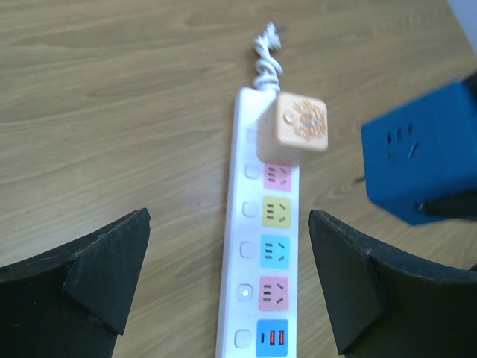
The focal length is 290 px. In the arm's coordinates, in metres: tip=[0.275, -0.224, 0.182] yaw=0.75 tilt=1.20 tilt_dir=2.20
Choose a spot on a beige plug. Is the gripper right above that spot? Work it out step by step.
Beige plug: pixel (294, 123)
Going straight down, the gripper lands at: (185, 243)
Offset right in the image ≈ 0.085 m
Offset up in the image ≈ 0.108 m
Image right, in the arm's axes = (cos(yaw), sin(yaw)) = (cos(0.75), sin(0.75)) = (0.732, 0.682)
Image up, in the arm's axes = (-sin(yaw), cos(yaw)) = (-0.682, 0.732)
Move = offset right × image right + offset up × image up = 0.085 × (0.732, 0.682) + 0.108 × (-0.682, 0.732) = (-0.011, 0.137) m
Target = tip + move = (0.275, -0.224) + (-0.011, 0.137) = (0.264, -0.087) m
Length of the move = √((-0.011)² + 0.137²) = 0.137 m
Lined up (within 0.02 m)? 0.137 ≥ 0.02, so no
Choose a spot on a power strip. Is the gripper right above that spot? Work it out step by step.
Power strip: pixel (258, 289)
Going straight down, the gripper lands at: (185, 243)
Offset right in the image ≈ 0.072 m
Offset up in the image ≈ -0.046 m
Image right, in the arm's axes = (cos(yaw), sin(yaw)) = (cos(0.75), sin(0.75)) = (0.732, 0.682)
Image up, in the arm's axes = (-sin(yaw), cos(yaw)) = (-0.682, 0.732)
Move = offset right × image right + offset up × image up = 0.072 × (0.732, 0.682) + (-0.046) × (-0.682, 0.732) = (0.084, 0.015) m
Target = tip + move = (0.275, -0.224) + (0.084, 0.015) = (0.359, -0.209) m
Length of the move = √(0.084² + 0.015²) = 0.085 m
Lined up (within 0.02 m)? 0.085 ≥ 0.02, so no
